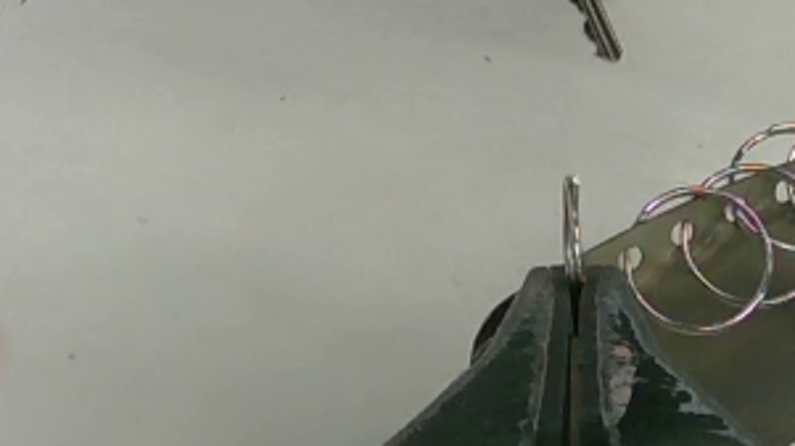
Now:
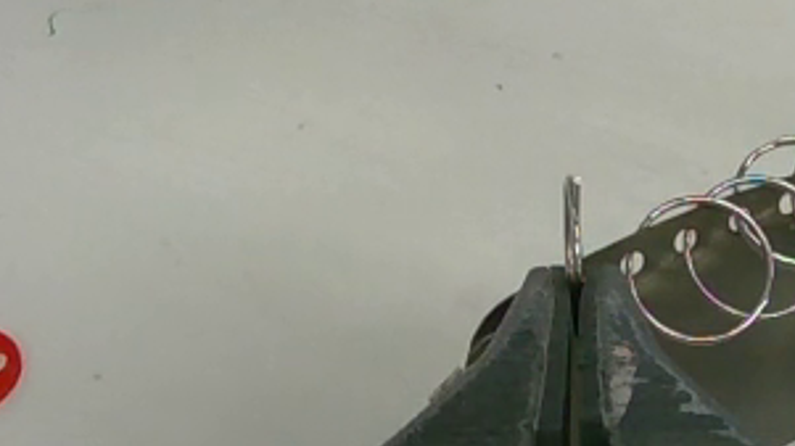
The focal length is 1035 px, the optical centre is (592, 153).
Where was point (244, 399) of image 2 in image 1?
[224, 380]
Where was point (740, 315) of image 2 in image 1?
[740, 303]
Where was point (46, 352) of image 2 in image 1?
[17, 331]
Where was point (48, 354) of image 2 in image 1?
[20, 334]
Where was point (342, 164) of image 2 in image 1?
[324, 138]
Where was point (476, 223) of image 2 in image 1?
[463, 198]
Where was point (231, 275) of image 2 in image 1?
[210, 252]
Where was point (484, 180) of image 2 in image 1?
[471, 155]
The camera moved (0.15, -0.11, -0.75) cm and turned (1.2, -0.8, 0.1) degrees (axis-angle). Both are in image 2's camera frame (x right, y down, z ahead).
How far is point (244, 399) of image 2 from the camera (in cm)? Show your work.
Same point in image 1: (224, 380)
Lens distortion: small
Without the rotation = (224, 380) rotated by (-1.2, 0.8, -0.1) degrees = (239, 402)
Parallax in x = 239 - 244 = -5 px, too small to triangulate
Estimated depth ≈ 24.4 cm
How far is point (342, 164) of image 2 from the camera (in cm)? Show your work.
Same point in image 1: (324, 138)
Lens distortion: small
Without the rotation = (324, 138) rotated by (-1.2, 0.8, -0.1) degrees = (339, 160)
Parallax in y = 160 - 164 = -4 px, too small to triangulate
Estimated depth ≈ 28.4 cm
